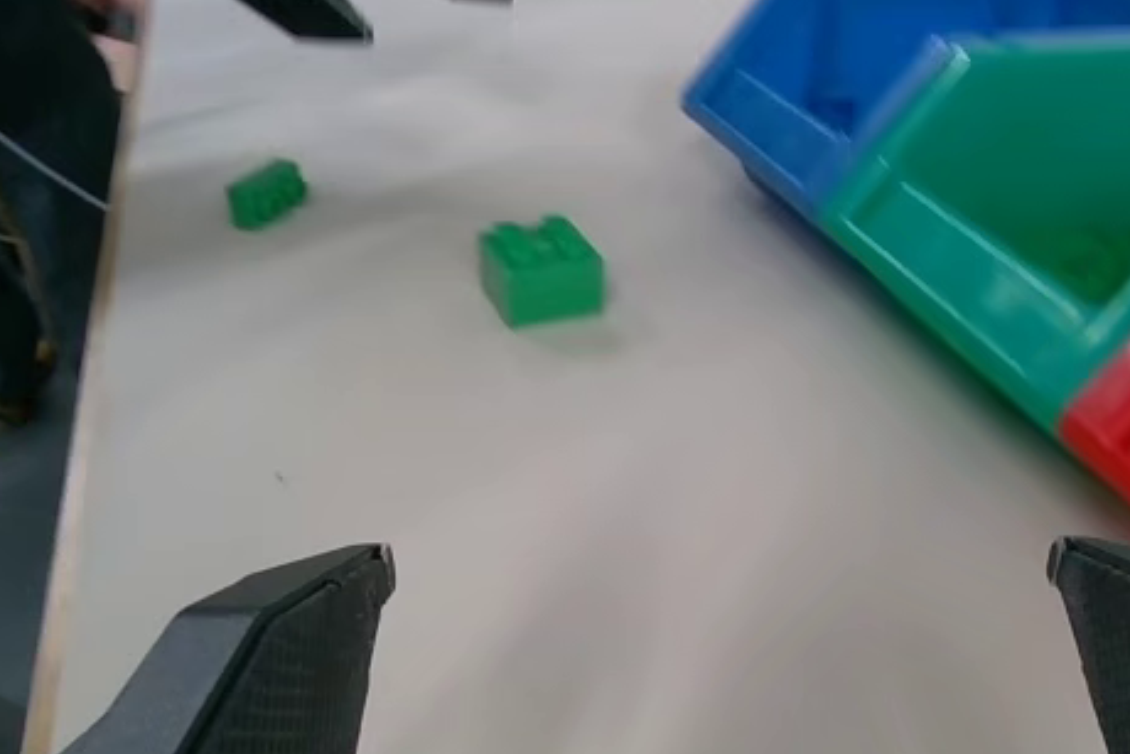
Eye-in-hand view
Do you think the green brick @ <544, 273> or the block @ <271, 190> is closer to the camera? the green brick
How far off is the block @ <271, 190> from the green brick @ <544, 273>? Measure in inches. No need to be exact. about 5 in
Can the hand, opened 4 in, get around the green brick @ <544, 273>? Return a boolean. true
